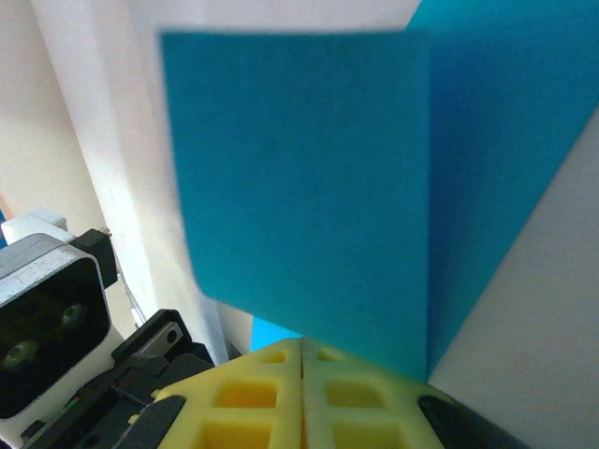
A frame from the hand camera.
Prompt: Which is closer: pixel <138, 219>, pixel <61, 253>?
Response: It's pixel <61, 253>.

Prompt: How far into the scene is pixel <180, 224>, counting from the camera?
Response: Somewhere near 18.6 cm.

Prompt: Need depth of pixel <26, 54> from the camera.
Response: I'd estimate 50.6 cm.

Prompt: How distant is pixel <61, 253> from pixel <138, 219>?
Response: That's roughly 18.7 cm.

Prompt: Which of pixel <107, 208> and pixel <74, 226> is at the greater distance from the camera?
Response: That's pixel <74, 226>.

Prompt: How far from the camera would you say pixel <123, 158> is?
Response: 26.7 cm or so.

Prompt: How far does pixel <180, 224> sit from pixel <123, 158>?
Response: I'd say 11.6 cm.

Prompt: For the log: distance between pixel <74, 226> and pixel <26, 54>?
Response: Estimated: 25.6 cm.

